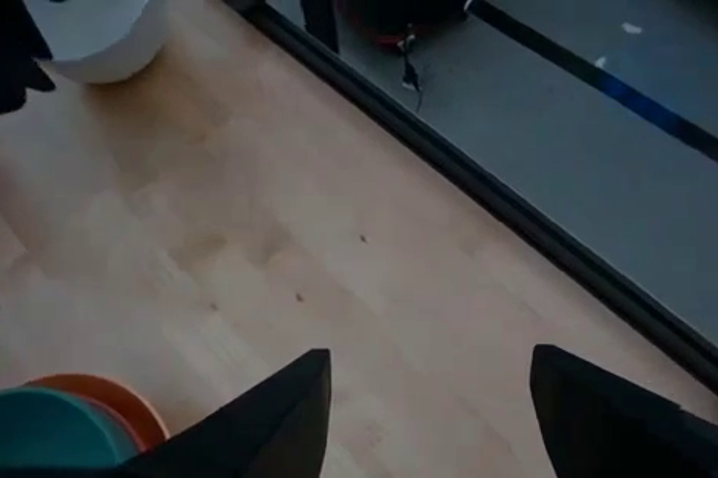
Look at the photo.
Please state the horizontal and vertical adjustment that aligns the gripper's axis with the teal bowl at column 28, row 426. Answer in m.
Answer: 0.236m to the left and 0.145m down in the gripper frame.
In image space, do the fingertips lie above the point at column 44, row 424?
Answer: Yes.
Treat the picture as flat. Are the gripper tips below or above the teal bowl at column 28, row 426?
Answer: The gripper tips appear above the teal bowl at column 28, row 426 in the picture.
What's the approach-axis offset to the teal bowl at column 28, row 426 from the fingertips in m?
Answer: About 0.169m, forward only.
